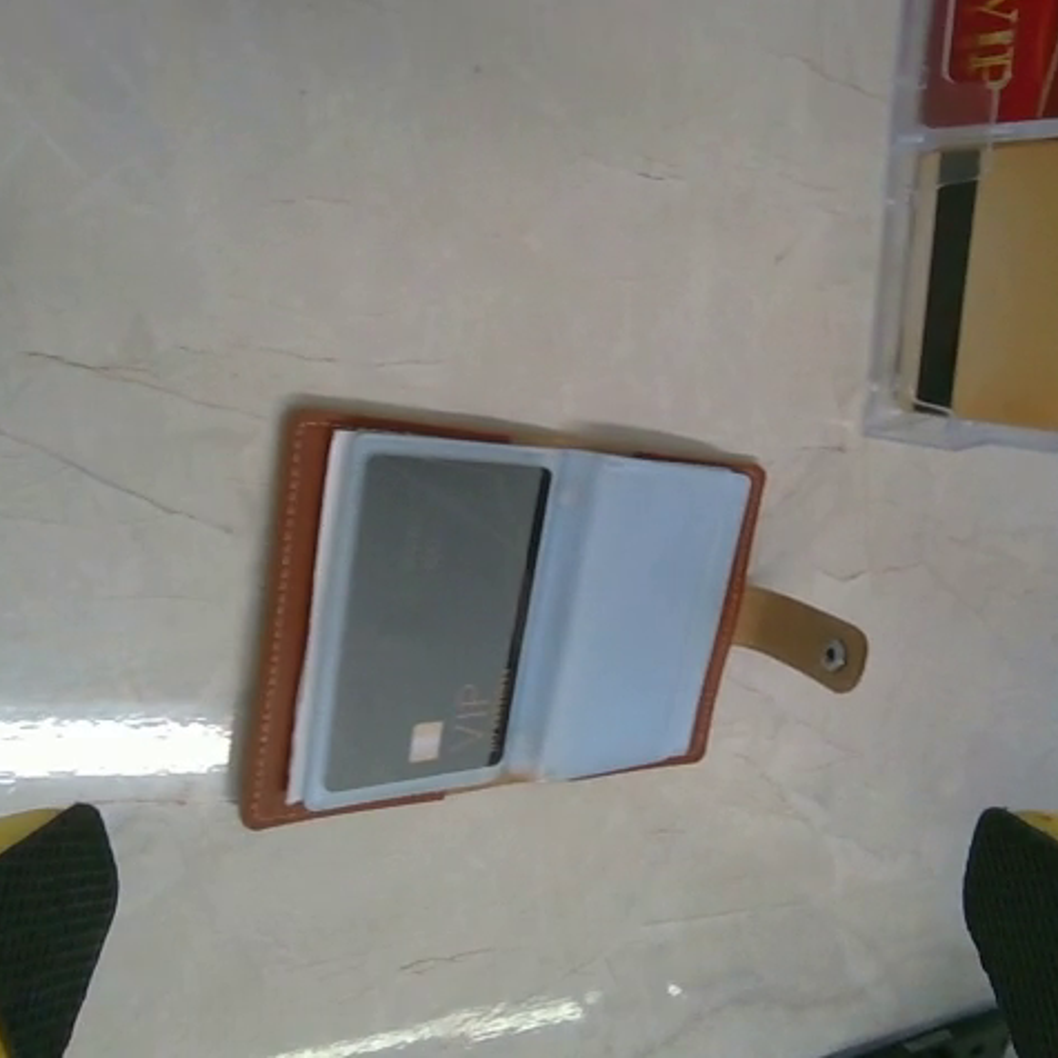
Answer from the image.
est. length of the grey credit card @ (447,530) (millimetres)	85
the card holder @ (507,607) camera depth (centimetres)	23
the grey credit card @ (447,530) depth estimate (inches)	9
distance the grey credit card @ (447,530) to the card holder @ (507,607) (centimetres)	3
